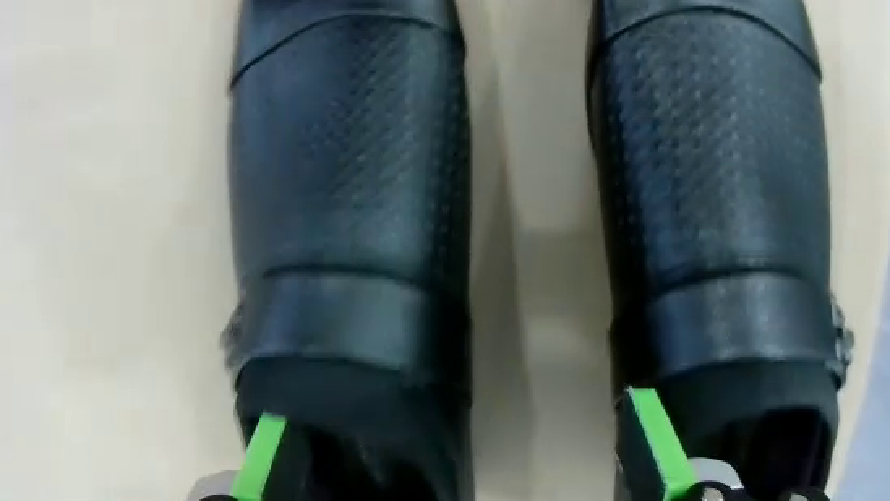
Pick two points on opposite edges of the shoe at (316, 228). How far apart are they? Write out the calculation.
Actual span ≈ 7.4 cm
Edge pixels: (233, 229), (469, 227)
Span in the image = √((469 − 233)² + (229 − 227)²) = 236 px
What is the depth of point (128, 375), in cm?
26.9
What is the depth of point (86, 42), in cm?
22.0
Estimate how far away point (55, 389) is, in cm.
28.2
